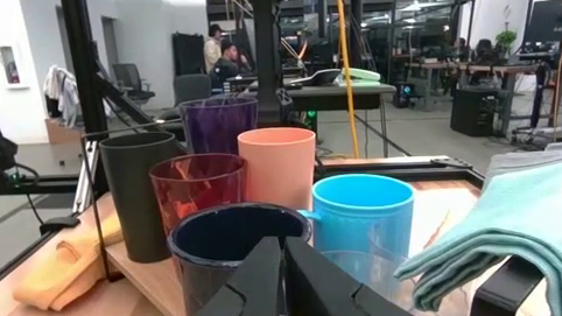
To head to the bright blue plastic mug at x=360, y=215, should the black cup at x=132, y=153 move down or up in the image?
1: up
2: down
2
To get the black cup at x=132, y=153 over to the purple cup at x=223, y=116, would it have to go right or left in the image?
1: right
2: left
1
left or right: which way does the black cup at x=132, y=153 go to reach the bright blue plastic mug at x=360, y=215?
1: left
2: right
2
